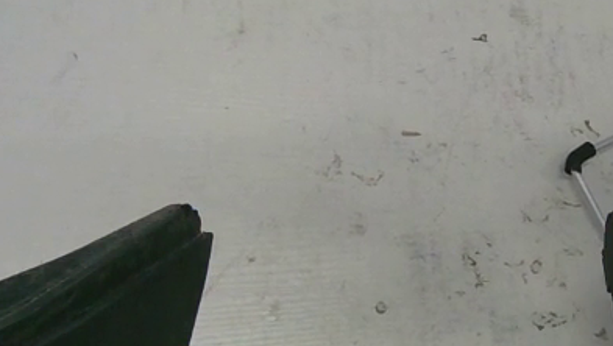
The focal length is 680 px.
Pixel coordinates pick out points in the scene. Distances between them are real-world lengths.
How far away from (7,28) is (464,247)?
0.295 metres

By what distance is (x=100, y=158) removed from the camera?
0.397 m

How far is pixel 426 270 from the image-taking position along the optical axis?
0.391 metres

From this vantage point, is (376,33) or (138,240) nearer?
(138,240)

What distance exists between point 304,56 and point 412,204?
0.117 meters

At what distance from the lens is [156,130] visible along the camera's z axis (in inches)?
15.98

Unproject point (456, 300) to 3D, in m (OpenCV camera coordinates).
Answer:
(0.087, 0.074, 0.386)

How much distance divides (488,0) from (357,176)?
169 mm

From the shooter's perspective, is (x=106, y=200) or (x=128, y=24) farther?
(x=128, y=24)

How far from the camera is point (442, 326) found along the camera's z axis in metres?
0.380

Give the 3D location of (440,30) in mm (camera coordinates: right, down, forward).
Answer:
(92, -98, 451)

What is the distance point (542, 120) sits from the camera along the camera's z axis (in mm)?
433

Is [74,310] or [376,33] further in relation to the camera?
[376,33]

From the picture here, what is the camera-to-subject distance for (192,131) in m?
0.408

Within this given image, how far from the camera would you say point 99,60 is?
418 millimetres

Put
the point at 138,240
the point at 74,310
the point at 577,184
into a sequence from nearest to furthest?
the point at 74,310 < the point at 138,240 < the point at 577,184

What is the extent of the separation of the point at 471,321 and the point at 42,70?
28.4 cm

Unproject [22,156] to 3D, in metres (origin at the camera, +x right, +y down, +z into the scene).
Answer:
(-0.150, -0.009, 0.393)

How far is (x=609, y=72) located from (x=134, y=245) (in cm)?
41.8

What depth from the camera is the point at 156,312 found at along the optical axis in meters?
0.134

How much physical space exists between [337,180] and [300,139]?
1.32 inches

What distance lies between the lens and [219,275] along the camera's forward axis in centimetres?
38.1

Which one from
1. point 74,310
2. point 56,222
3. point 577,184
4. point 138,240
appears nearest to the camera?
point 74,310
